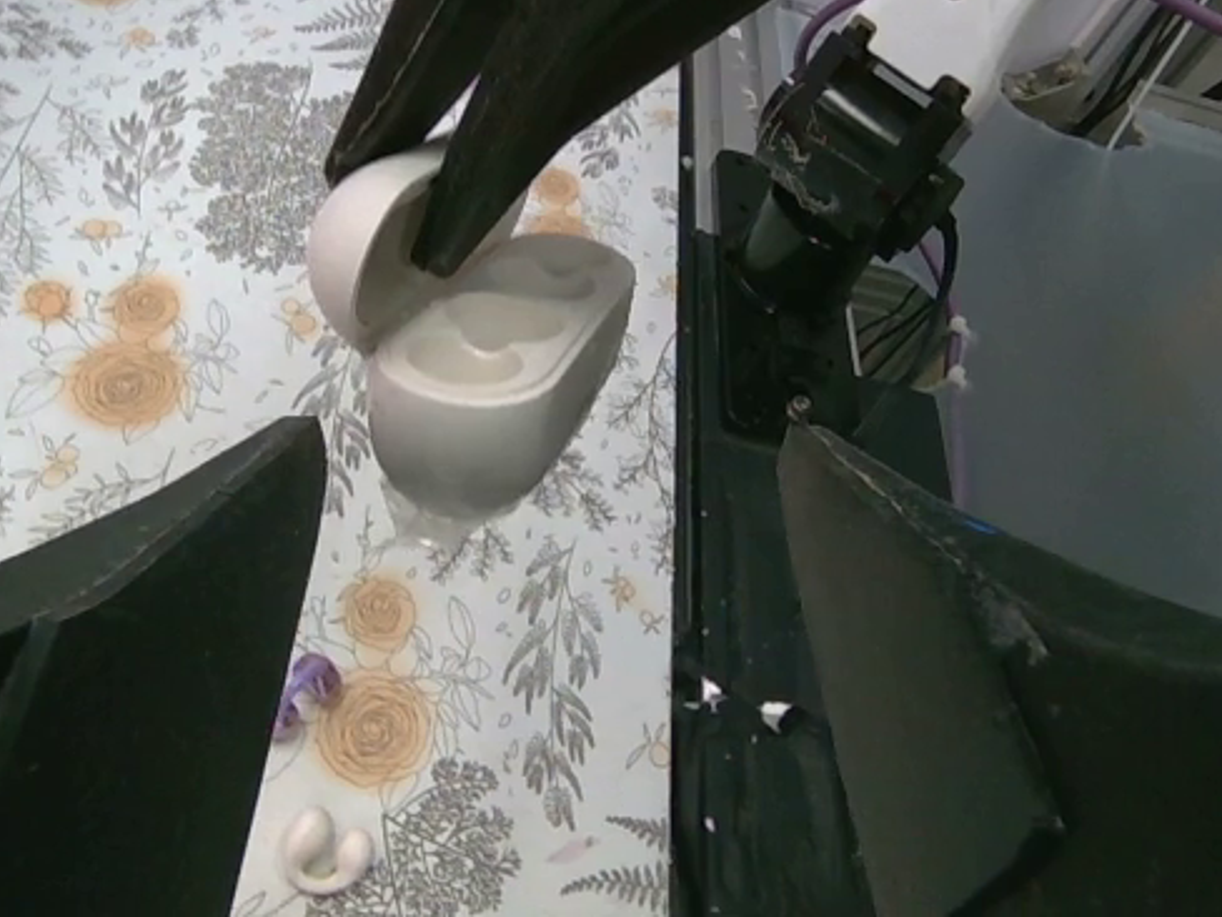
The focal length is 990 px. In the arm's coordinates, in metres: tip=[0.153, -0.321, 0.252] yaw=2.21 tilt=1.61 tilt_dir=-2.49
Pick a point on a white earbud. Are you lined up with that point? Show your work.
White earbud: pixel (321, 865)
Spot straight below the gripper: (552, 443)
Offset right in the image ≈ -0.021 m
Offset up in the image ≈ -0.007 m
Image right, in the arm's axes = (cos(yaw), sin(yaw)) = (cos(2.21), sin(2.21)) = (-0.597, 0.803)
Image up, in the arm's axes = (-sin(yaw), cos(yaw)) = (-0.803, -0.597)
Move = offset right · image right + offset up · image up = -0.021 · (-0.597, 0.803) + (-0.007) · (-0.803, -0.597) = (0.018, -0.013) m
Goal = tip + move = (0.153, -0.321) + (0.018, -0.013) = (0.171, -0.334) m
Distance to move = √(0.018² + (-0.013)²) = 0.022 m
Lined up (within 0.02 m)? 0.022 ≥ 0.02, so no
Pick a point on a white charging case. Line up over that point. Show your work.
White charging case: pixel (494, 354)
Spot straight below the gripper: (552, 443)
Offset right in the image ≈ -0.013 m
Offset up in the image ≈ -0.003 m
Image right, in the arm's axes = (cos(yaw), sin(yaw)) = (cos(2.21), sin(2.21)) = (-0.597, 0.803)
Image up, in the arm's axes = (-sin(yaw), cos(yaw)) = (-0.803, -0.597)
Move = offset right · image right + offset up · image up = -0.013 · (-0.597, 0.803) + (-0.003) · (-0.803, -0.597) = (0.010, -0.009) m
Goal = tip + move = (0.153, -0.321) + (0.010, -0.009) = (0.163, -0.330) m
Distance to move = √(0.010² + (-0.009)²) = 0.013 m
Already lined up (within 0.02 m)? 0.013 < 0.02, so yes
